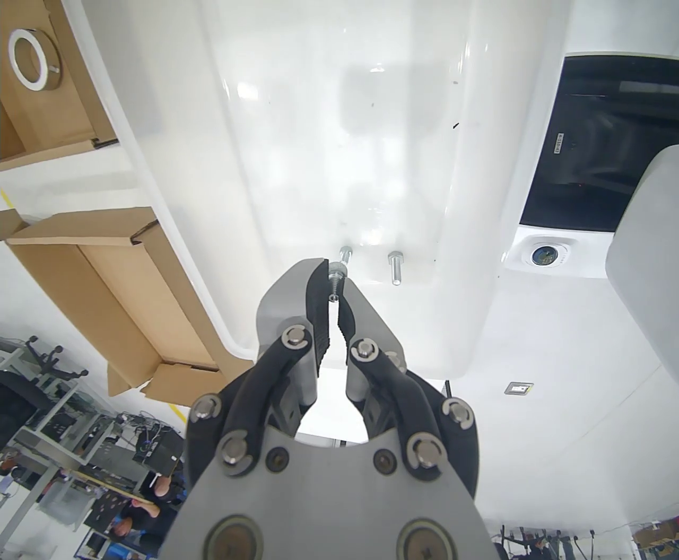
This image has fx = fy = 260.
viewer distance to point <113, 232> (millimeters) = 220
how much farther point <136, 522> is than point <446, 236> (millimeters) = 3059
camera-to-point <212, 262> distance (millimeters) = 296
